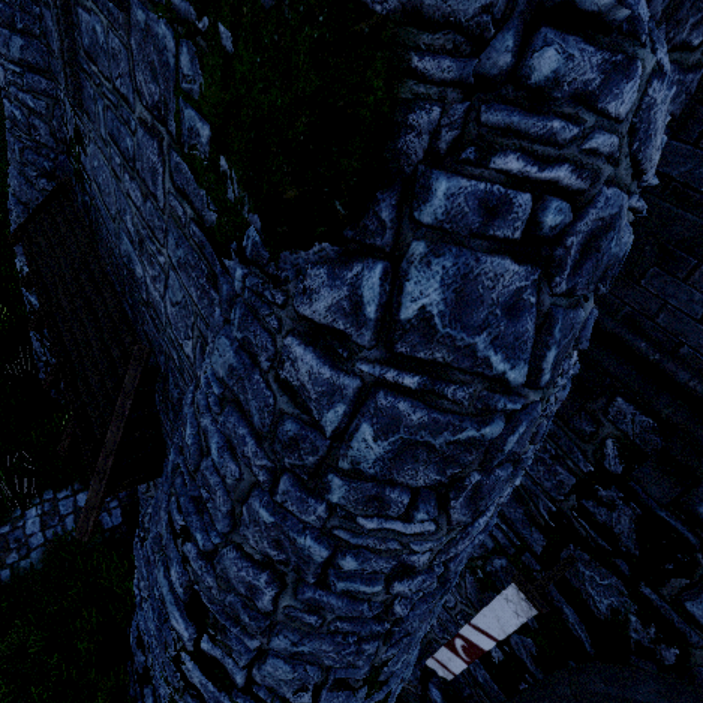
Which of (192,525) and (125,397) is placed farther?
(125,397)

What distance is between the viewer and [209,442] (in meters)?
3.81

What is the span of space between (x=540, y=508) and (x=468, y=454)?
3857 millimetres

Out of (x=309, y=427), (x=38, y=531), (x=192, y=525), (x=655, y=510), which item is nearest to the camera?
(x=309, y=427)

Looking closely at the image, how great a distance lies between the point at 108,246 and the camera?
6.60 m

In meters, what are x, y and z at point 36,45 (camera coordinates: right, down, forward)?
(-5.11, -4.96, 6.86)

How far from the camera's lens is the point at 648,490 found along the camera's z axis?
185 inches

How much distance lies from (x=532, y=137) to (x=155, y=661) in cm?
750

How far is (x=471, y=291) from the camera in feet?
7.25

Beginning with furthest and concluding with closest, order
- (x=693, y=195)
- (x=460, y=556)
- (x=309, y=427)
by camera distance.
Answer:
1. (x=460, y=556)
2. (x=693, y=195)
3. (x=309, y=427)

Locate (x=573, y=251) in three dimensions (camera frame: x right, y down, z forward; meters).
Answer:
(0.99, -0.47, 2.26)

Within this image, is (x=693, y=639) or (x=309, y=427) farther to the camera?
(x=693, y=639)

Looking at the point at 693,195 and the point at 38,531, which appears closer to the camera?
the point at 693,195

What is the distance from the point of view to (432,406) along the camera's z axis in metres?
2.48

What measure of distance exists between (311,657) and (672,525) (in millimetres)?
3438

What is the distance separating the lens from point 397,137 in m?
2.02

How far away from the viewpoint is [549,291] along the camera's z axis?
2324 mm

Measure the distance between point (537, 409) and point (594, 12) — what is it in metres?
1.81

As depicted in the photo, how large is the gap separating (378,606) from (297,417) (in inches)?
73.6

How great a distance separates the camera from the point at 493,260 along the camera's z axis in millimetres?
2165

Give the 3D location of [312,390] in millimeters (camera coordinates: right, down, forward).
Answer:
(-227, 203, 2647)

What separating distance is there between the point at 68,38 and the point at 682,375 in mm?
7178

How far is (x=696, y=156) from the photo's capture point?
3.38 meters
